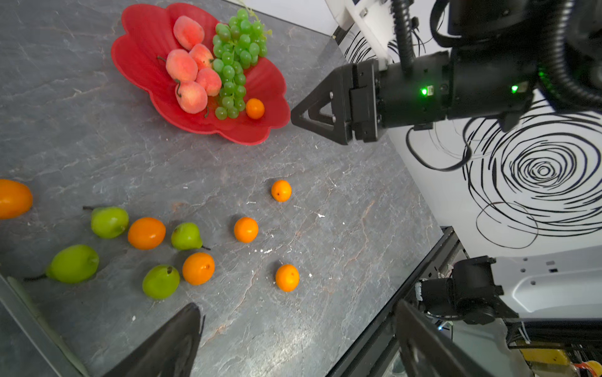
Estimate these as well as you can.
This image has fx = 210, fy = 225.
1. Are the camera and the spot at x=153, y=257 separated by more than 23 inches?
nope
2. The spot at x=450, y=144 or the spot at x=527, y=56, farther from camera?
the spot at x=450, y=144
3. The spot at x=357, y=211 — depth (inches)?
about 17.7 inches
